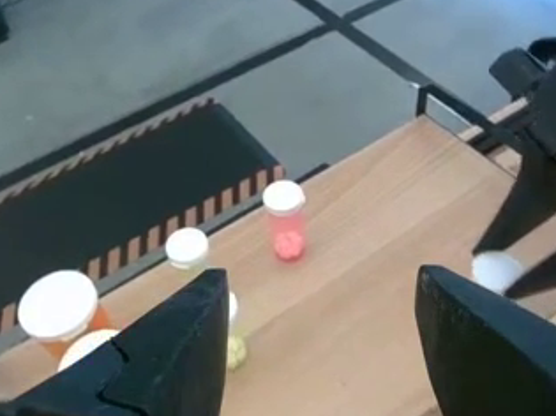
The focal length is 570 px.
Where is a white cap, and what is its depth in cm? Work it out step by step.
Location: (57, 309)
Edge pixels: (18, 304), (96, 304)
Size in pixels = 96 - 18 = 78 px
Physical size ≈ 4.7 cm
Depth = focal length · physical size / size in pixels = 570 · 4.7 / 78 = 34.3 cm
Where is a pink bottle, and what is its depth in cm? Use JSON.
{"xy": [285, 198], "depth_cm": 37.9}
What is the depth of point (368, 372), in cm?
35.6
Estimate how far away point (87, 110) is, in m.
2.11
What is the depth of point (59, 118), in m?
2.08
